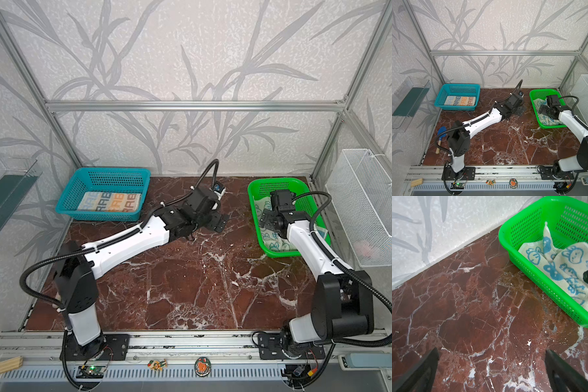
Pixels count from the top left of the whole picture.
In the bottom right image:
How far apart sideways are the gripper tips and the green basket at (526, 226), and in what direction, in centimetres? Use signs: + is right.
12.3
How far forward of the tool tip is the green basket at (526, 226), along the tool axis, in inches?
14.0
